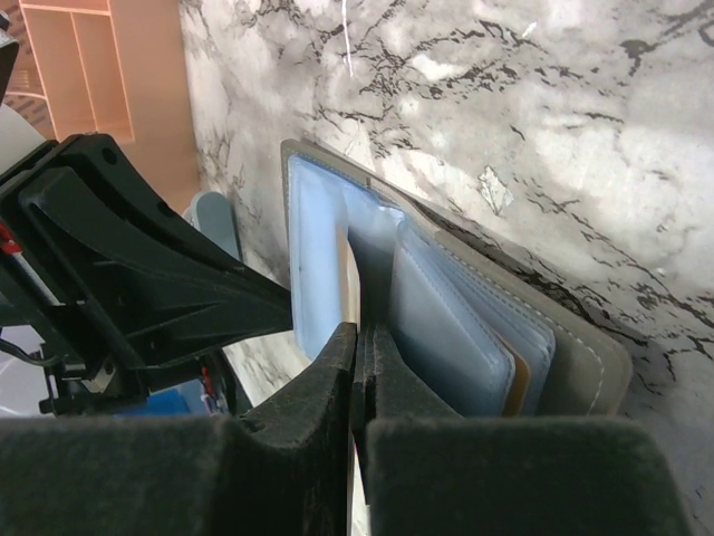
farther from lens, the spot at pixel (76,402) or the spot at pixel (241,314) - the spot at pixel (76,402)
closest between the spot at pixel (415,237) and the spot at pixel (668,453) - the spot at pixel (668,453)
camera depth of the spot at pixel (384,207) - 15.4 cm
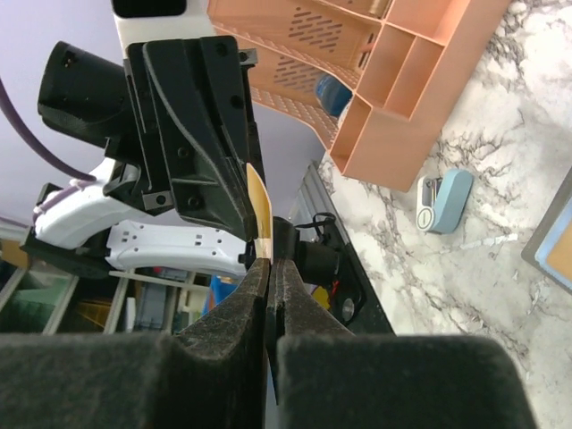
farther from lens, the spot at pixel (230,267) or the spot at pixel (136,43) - the spot at pixel (230,267)
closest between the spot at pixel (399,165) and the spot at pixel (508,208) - the spot at pixel (508,208)
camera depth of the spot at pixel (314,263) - 55.7 cm
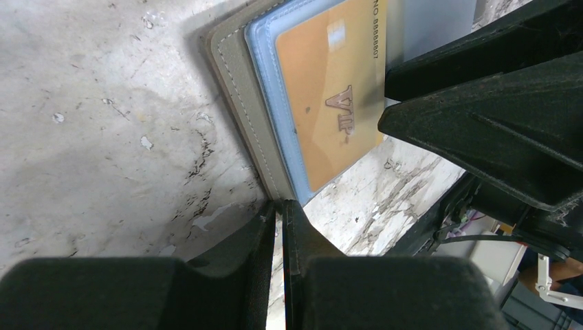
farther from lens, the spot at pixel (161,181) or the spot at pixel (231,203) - the spot at pixel (231,203)
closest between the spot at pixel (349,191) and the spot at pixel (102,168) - the spot at pixel (102,168)
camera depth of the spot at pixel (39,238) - 8.7 cm
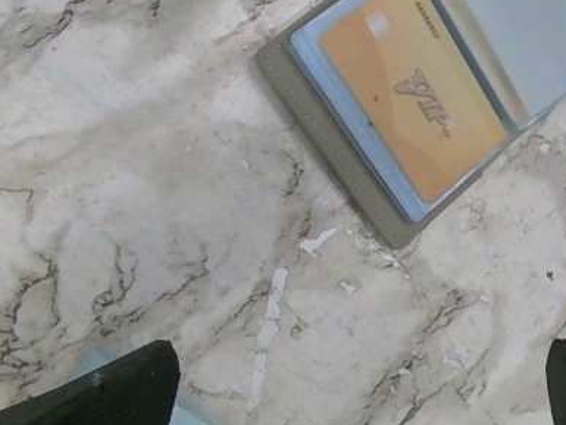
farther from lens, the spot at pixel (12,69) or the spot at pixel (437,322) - the spot at pixel (437,322)
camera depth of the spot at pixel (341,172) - 27.6 cm
